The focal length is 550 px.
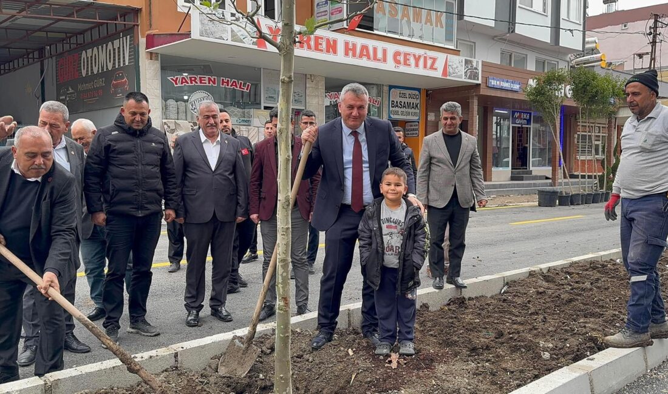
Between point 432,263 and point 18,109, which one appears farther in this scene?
point 18,109

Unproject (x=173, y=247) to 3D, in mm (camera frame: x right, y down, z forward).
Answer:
(-2284, 721, 7801)

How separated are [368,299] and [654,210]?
244 centimetres

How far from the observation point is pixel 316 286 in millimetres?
6961

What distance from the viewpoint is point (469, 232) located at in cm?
1205

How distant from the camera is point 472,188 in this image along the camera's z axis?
21.5 feet

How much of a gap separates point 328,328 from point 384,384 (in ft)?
2.85

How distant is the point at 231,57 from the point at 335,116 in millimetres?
5804

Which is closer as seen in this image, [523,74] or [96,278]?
[96,278]

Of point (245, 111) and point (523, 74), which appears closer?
point (245, 111)

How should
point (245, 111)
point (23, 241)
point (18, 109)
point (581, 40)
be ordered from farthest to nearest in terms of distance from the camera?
point (581, 40) > point (18, 109) > point (245, 111) > point (23, 241)

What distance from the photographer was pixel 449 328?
477 cm

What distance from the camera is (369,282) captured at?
4.23 m

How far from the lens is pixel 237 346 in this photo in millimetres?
3914

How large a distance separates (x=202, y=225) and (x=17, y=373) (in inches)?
80.1

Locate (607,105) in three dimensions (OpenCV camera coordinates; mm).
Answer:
(9451, -3178, 18953)

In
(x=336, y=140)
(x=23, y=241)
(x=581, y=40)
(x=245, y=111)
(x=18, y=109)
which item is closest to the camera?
(x=23, y=241)

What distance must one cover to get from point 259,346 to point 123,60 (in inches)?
532

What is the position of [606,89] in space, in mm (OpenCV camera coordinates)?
(9165, -3619, 18422)

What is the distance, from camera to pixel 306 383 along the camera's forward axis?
3686 millimetres

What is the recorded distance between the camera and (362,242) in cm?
422

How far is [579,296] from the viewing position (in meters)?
5.75

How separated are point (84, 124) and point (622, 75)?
34304mm
